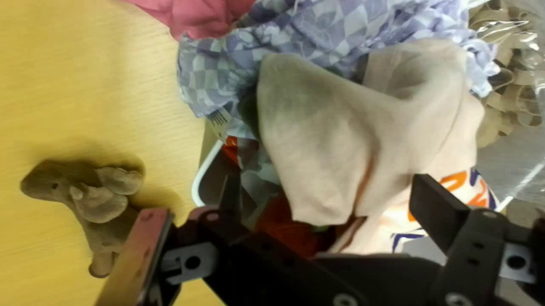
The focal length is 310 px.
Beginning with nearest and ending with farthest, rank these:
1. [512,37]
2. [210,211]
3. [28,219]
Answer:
[210,211] < [512,37] < [28,219]

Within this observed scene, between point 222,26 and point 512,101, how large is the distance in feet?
0.943

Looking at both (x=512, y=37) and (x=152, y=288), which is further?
(x=512, y=37)

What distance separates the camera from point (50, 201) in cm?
40.6

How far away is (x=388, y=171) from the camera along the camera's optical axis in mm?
153

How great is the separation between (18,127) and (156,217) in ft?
1.178

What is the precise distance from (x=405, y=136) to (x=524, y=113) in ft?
0.696

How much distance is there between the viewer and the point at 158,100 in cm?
37.7

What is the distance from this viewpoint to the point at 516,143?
0.943 feet

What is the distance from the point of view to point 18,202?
1.309 feet

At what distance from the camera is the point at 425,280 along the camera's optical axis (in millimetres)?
82

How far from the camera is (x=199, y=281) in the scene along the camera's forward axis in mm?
500

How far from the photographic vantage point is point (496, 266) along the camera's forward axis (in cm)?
7.9

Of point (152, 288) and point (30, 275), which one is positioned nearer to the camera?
point (152, 288)

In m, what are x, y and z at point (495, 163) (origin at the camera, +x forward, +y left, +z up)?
(0.294, -0.209, -0.009)

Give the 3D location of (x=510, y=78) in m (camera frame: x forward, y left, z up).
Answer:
(0.277, -0.210, 0.067)

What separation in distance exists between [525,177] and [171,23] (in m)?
0.377
